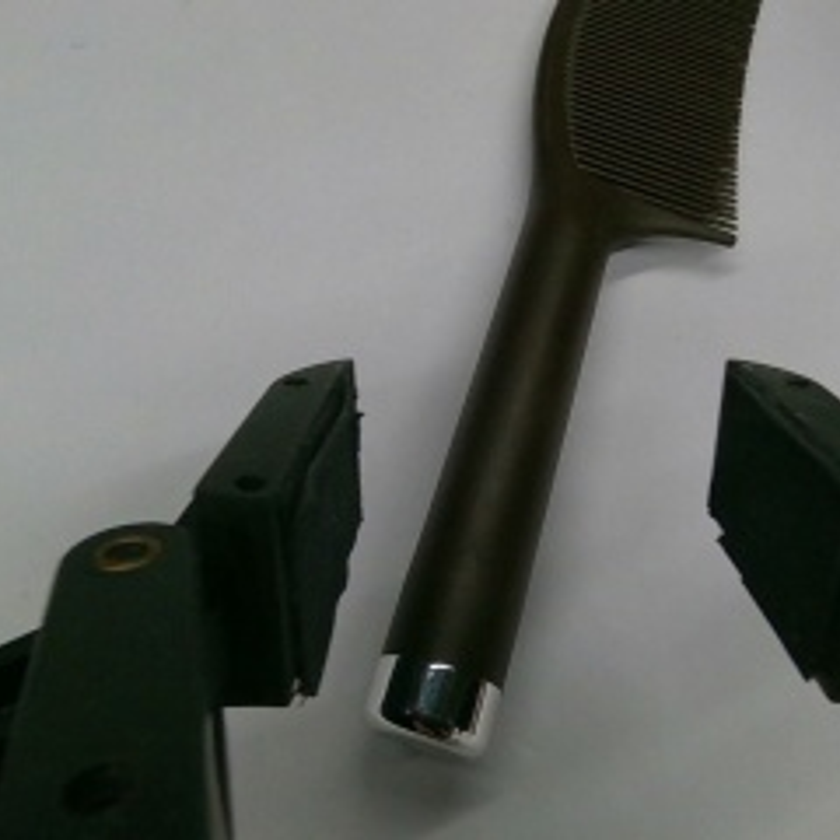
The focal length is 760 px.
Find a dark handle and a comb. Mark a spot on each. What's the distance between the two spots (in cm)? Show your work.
Dark handle: at (456, 621), depth ≈ 11.1 cm
Comb: at (642, 71), depth ≈ 18.6 cm
Difference in the image plane ≈ 12.2 cm
Depth difference = 18.6 - 11.1 = 7.5 cm
Total distance = √(difference in the image plane² + depth difference²) = √(12.2² + 7.5²) = 14.3 cm
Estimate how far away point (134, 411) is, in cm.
14.2
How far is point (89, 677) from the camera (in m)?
0.056
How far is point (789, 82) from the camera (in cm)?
19.9
